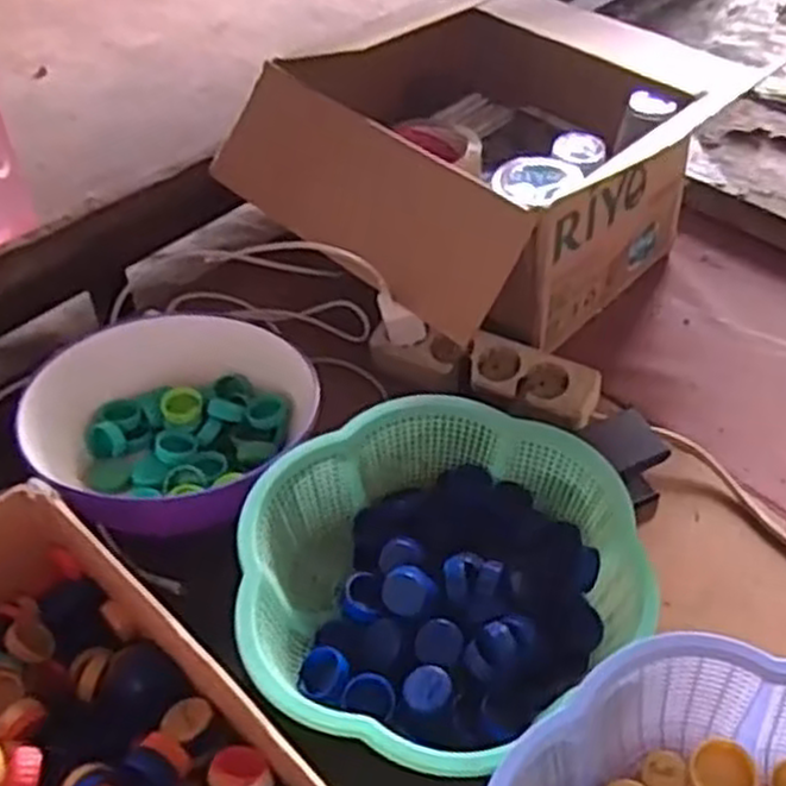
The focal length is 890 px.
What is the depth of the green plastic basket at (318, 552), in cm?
59.8
